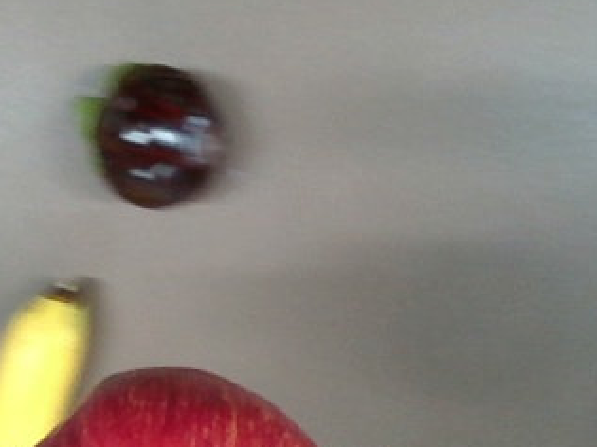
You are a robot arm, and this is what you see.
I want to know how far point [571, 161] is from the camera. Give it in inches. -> approximately 14.3in
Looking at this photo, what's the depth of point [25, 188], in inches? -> approximately 13.4in
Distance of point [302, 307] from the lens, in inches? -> approximately 14.3in
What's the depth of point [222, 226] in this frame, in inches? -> approximately 13.9in
